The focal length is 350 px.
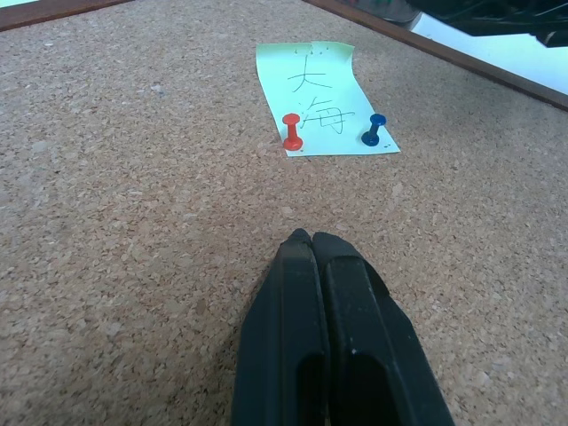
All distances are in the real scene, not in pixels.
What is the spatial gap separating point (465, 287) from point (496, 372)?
26 mm

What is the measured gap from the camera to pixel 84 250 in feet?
0.313

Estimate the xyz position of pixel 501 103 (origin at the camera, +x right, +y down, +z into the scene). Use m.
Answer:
(0.125, -0.064, 0.198)

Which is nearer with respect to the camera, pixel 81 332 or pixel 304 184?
pixel 81 332

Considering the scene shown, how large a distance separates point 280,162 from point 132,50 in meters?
0.100

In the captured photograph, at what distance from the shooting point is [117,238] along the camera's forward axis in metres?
0.100

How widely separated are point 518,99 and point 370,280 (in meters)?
0.195

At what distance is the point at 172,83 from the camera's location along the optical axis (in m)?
0.154

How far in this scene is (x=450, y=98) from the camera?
191mm

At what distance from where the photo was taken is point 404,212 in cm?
12.6

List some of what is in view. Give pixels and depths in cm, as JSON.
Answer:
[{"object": "red pushpin", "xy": [292, 132], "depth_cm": 13.4}, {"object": "blue pushpin", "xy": [373, 130], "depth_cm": 14.5}]

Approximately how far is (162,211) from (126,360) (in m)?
0.045

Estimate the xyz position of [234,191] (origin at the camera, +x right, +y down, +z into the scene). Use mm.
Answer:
(-17, -8, 119)

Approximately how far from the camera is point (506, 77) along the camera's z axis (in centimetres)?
21.8

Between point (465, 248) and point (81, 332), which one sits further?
point (465, 248)

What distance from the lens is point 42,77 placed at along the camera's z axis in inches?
5.58

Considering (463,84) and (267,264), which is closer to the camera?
(267,264)

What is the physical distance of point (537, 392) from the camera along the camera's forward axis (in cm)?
9.1
